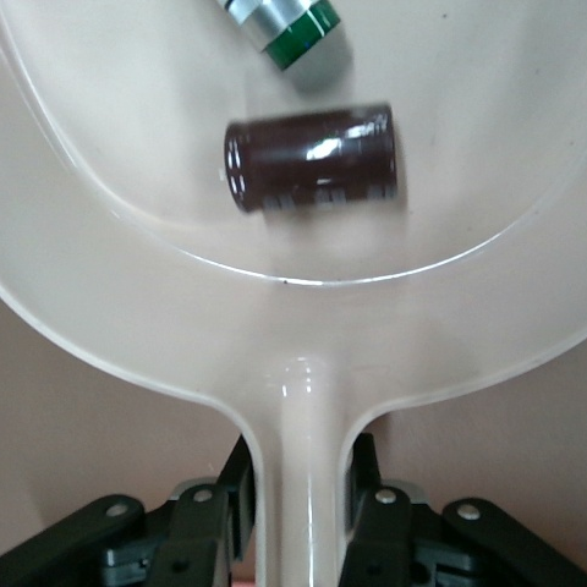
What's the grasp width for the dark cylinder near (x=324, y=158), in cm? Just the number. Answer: 2.9
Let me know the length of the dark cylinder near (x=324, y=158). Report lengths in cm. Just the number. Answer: 5.5
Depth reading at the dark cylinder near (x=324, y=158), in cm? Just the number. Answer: 15.6
